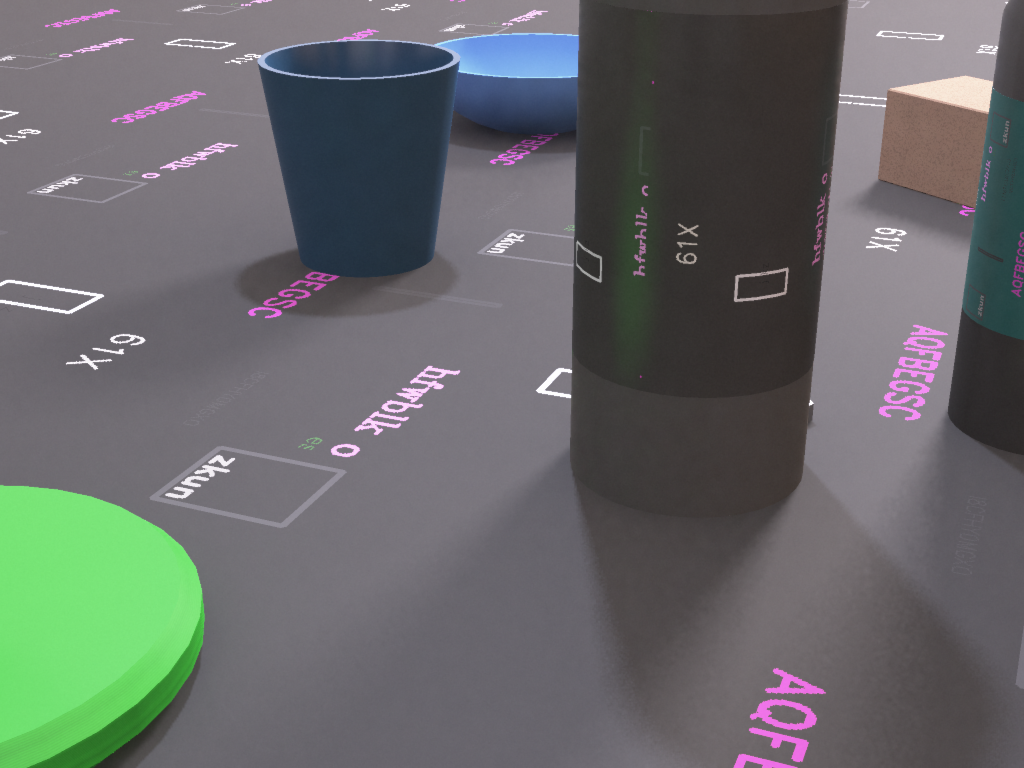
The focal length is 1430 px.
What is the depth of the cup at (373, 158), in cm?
62.1
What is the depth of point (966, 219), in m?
0.715
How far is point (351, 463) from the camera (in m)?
0.468
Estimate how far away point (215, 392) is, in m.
0.520
